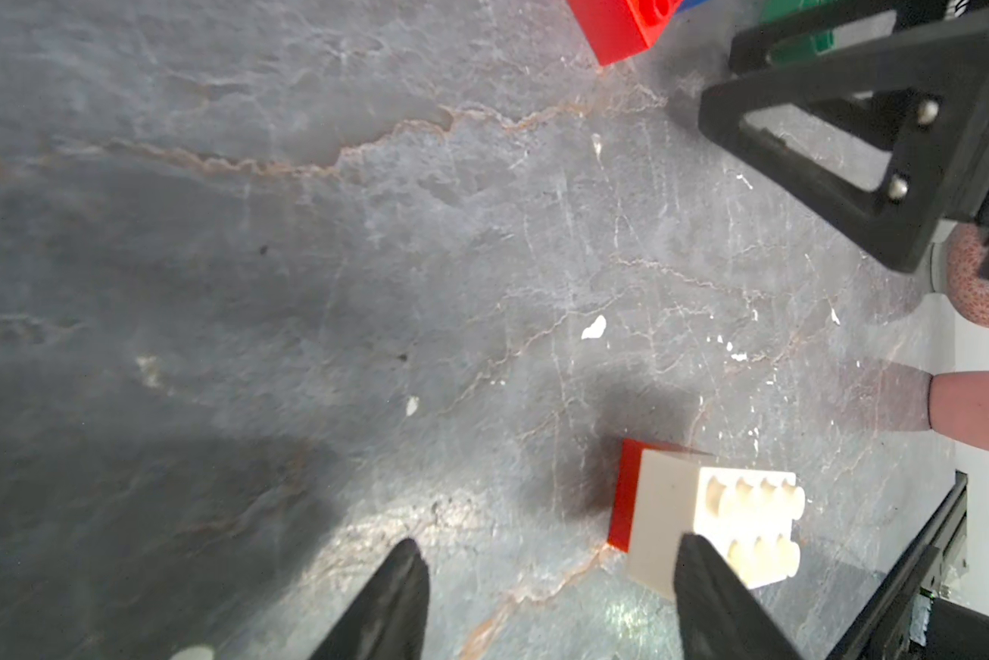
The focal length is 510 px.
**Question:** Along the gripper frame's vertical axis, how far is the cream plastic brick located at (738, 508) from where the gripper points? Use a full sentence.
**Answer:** The TCP, moving up or down in gripper coordinates to center on the cream plastic brick located at (738, 508), needs to go 31 mm down.

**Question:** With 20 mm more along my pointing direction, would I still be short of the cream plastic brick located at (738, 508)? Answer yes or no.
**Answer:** Yes

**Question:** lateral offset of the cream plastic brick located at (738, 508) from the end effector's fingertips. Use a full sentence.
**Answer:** The arm's lateral step to align the jaws with the cream plastic brick located at (738, 508) is 52 mm to the right.

